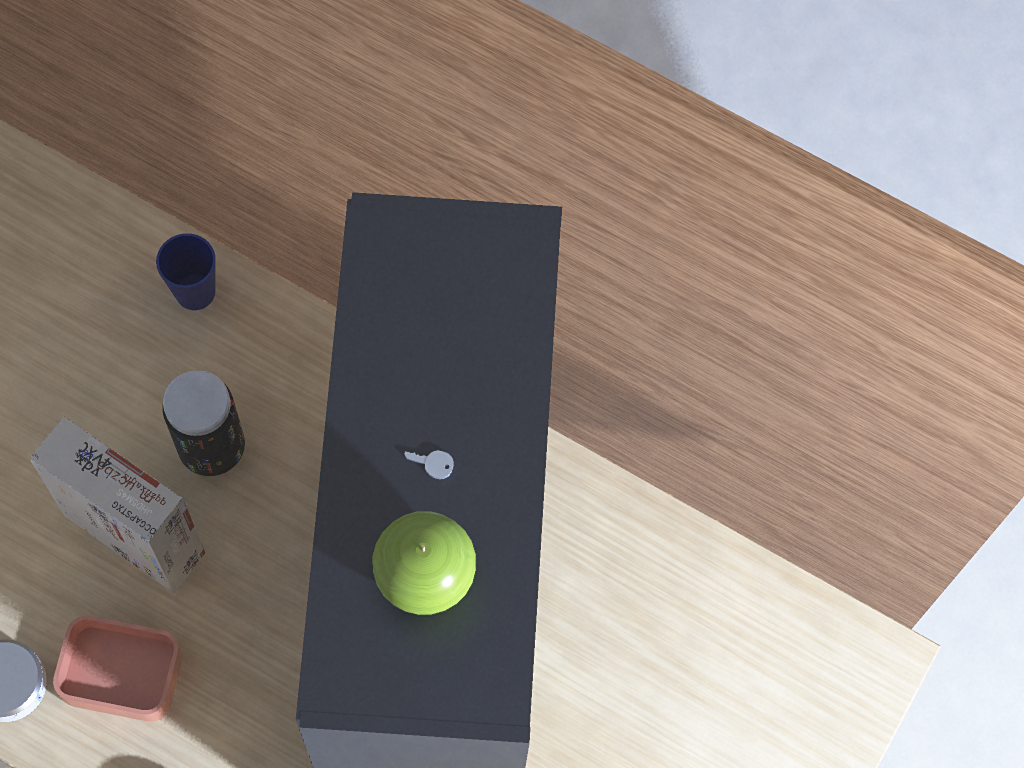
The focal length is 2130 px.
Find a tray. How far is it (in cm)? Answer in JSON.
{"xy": [118, 668], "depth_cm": 232.4}
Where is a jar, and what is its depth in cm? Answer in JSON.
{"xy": [203, 423], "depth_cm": 226.7}
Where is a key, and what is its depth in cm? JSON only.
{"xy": [434, 463], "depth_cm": 174.3}
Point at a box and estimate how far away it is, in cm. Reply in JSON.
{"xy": [119, 504], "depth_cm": 217.4}
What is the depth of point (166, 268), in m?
2.429
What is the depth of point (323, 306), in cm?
248.1
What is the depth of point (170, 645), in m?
2.335
